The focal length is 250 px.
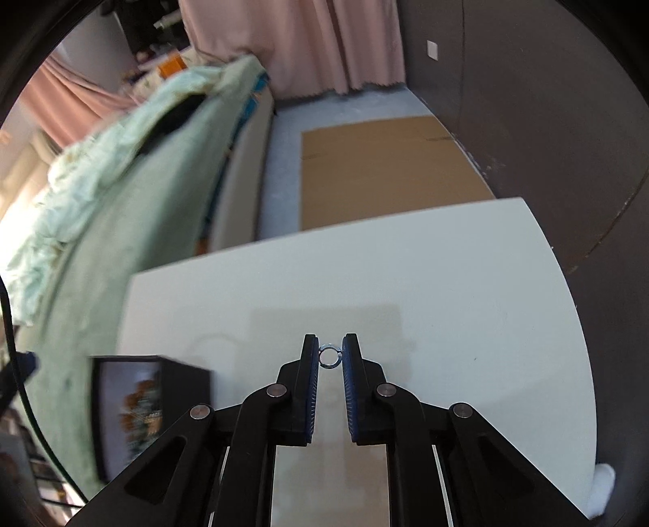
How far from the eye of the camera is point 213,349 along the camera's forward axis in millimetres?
184

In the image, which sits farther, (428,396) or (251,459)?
(428,396)

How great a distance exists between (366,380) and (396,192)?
81.2 centimetres

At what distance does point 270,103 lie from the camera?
1110mm

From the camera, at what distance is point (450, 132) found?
886 mm

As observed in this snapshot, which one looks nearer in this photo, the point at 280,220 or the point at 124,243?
the point at 124,243

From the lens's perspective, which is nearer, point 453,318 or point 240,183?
point 453,318

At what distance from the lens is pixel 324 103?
123.6 centimetres

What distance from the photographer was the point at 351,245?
19.9 centimetres

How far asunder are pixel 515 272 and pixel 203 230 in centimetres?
52.2

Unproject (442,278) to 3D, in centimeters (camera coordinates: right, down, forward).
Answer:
(8.3, 0.0, 16.9)

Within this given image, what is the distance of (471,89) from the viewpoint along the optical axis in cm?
58.5

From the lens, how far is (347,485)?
0.397 ft

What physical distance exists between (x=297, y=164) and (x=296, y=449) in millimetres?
1040

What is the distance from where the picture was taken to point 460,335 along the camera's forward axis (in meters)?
0.149

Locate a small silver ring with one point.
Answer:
[328,357]

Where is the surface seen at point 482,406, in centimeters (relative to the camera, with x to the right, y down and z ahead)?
(10.0, 8.3, 12.4)
